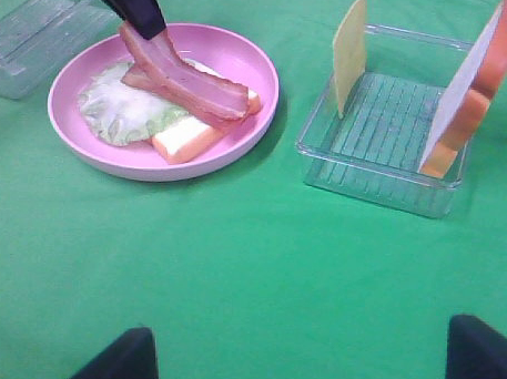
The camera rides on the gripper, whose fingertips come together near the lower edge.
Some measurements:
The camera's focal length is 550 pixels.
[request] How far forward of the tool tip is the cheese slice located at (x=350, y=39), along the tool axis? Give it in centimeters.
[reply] 43.8 cm
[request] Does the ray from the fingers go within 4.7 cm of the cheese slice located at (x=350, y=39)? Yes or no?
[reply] No
